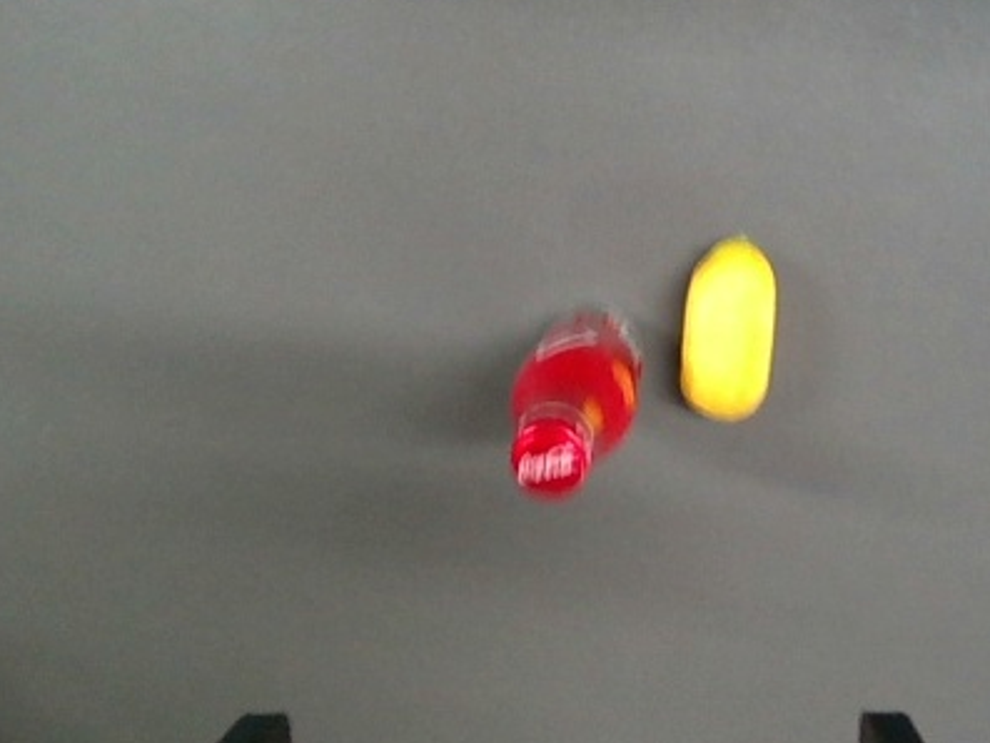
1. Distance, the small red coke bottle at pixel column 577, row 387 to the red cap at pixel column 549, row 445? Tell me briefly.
My estimate is 3.8 cm.
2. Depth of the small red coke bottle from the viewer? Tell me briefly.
About 36.1 cm from the camera.
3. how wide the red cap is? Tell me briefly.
2.6 cm, roughly.
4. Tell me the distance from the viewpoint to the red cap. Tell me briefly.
It's roughly 32.9 cm from the lens.
